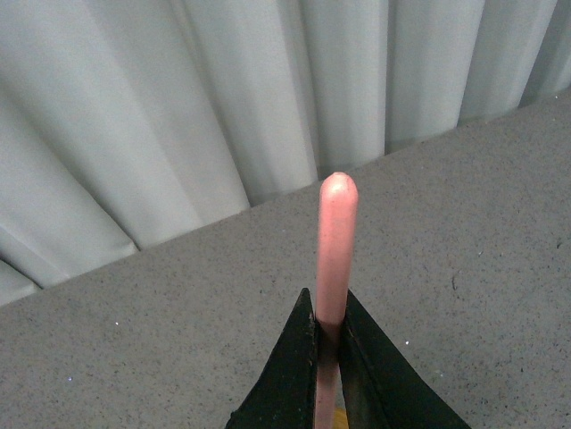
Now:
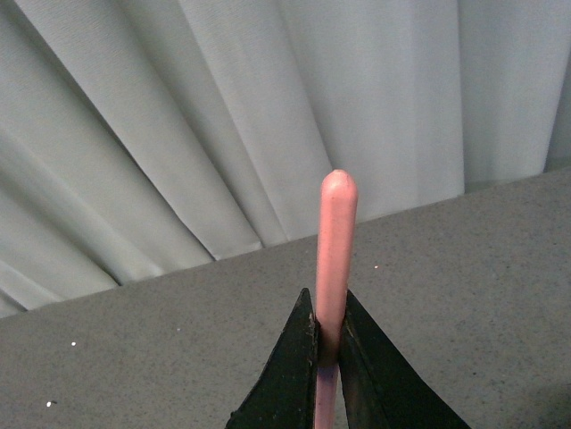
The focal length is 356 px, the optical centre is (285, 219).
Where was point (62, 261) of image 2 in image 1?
out of view
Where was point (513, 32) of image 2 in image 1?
[241, 54]
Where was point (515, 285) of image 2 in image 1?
[276, 299]
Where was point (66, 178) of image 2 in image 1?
out of view
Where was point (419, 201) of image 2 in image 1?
[202, 221]
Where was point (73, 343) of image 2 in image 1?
out of view
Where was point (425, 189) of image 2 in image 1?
[203, 209]
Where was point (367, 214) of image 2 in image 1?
[153, 238]
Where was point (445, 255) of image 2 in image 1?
[220, 275]
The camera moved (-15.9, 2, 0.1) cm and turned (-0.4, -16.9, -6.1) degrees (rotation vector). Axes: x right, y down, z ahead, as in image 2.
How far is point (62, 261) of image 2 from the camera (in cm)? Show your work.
Same point in image 1: out of view, so can't triangulate
Depth by eye ≈ 55.9 cm
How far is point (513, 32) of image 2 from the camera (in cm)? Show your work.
Same point in image 1: (241, 54)
Lens distortion: small
Corrected for the turn = (241, 54) rotated by (0.4, 16.9, 6.1) degrees = (365, 50)
Disparity in x = 365 - 513 = -148 px
Pixels from centre = 365 - 285 = 80 px
Depth = (focal length × move right - pixels from centre × move ahead) / disparity = (356 × (-15.9) - 80 × 0.1) / (-148) = (-5660.4 - 8) / (-148) = -5668.4 / (-148) = 38.3 cm
